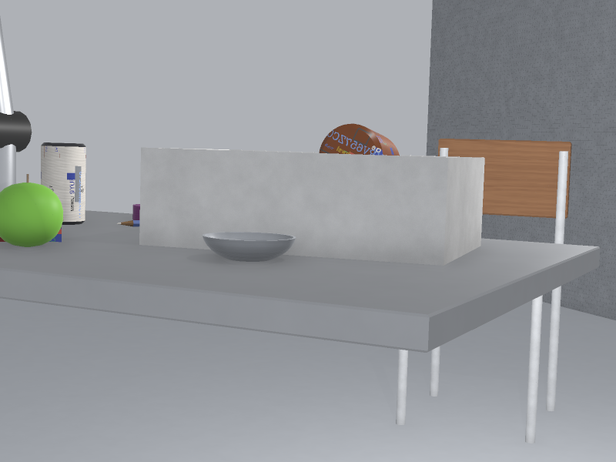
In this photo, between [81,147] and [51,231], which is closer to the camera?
[51,231]

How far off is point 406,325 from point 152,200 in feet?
1.718

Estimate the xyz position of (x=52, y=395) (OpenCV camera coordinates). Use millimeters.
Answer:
(-809, 521, 3099)

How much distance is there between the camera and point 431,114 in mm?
6523

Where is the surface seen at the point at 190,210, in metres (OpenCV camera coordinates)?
(-0.142, -0.025, 1.183)

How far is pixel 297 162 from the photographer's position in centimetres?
113.4

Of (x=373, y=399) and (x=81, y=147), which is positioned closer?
(x=81, y=147)

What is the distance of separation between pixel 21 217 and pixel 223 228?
0.233m

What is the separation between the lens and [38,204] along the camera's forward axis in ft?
3.655

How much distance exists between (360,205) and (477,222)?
247 mm

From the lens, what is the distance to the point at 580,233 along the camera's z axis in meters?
5.103

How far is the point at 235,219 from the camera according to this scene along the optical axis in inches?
45.85

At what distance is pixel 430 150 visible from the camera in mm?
6534

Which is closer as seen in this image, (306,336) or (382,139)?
(306,336)

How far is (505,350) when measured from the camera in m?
4.026

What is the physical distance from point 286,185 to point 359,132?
128 mm

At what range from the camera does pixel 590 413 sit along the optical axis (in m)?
3.085
